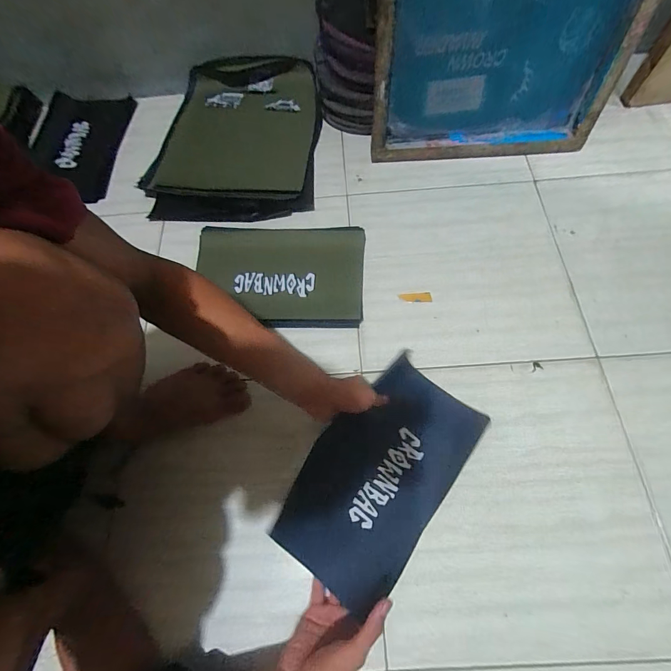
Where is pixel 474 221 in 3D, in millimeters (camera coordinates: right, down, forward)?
(285, -234, 725)

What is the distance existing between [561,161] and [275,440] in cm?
83.2

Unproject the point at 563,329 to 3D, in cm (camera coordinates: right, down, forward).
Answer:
(39.8, -1.0, 61.8)

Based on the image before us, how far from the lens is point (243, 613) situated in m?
0.485

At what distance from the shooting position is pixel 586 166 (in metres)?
0.763

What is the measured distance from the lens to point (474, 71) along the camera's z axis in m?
0.679

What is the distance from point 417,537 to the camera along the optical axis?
0.496m

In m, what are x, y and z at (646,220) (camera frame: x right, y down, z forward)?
(0.617, -0.228, 0.702)

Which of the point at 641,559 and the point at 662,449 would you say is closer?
the point at 641,559

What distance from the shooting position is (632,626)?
0.461 m

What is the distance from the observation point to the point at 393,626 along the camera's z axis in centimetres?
46.9

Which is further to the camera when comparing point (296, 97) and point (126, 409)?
point (296, 97)

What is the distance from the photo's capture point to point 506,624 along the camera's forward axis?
47.0 centimetres

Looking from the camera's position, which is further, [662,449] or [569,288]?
[569,288]

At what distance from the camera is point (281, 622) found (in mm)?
476

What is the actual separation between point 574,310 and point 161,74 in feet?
3.573

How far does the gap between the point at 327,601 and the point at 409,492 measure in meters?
0.179

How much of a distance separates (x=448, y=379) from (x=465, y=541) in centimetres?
23.8

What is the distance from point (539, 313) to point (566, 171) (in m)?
0.371

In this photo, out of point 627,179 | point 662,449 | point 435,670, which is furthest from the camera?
point 627,179

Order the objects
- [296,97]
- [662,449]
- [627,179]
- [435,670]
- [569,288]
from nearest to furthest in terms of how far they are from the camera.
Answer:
[435,670], [662,449], [569,288], [627,179], [296,97]

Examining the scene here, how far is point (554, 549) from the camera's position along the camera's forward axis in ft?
1.628

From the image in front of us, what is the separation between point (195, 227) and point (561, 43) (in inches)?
30.66
